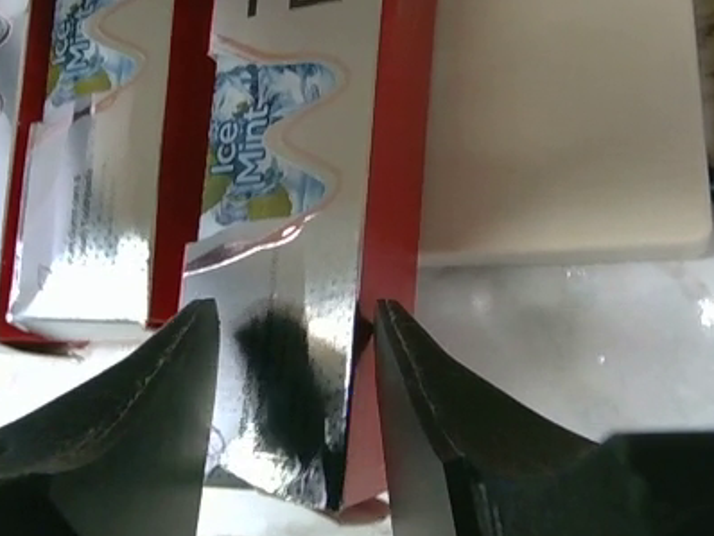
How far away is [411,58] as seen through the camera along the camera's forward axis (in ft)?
0.56

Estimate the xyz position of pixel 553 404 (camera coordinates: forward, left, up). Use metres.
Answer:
(0.200, -0.054, -0.037)

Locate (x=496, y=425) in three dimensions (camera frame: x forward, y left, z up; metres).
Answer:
(0.084, -0.016, -0.018)

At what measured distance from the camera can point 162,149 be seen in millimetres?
172

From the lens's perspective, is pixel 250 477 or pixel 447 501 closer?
pixel 447 501

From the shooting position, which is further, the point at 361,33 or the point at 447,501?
the point at 361,33

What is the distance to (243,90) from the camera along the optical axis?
0.541ft

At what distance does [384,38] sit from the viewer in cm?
15.5

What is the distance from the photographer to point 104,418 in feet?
0.28

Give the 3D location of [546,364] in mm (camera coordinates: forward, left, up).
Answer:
(201, -53, -27)

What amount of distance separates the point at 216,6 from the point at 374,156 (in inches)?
2.35

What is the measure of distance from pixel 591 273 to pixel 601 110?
47 millimetres

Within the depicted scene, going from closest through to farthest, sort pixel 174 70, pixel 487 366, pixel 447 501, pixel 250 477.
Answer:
pixel 447 501, pixel 250 477, pixel 174 70, pixel 487 366

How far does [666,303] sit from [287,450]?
110 mm

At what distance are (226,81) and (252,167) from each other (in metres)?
0.02

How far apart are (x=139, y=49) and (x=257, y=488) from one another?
11.2 cm

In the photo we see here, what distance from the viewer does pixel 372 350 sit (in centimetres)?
15.3

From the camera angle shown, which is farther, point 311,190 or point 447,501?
point 311,190

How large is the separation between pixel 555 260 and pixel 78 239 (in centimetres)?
12.3

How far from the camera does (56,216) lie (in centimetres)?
18.0

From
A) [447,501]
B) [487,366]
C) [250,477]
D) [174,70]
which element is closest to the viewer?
[447,501]

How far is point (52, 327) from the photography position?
18.2 centimetres

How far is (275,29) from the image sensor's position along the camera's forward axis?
164 millimetres
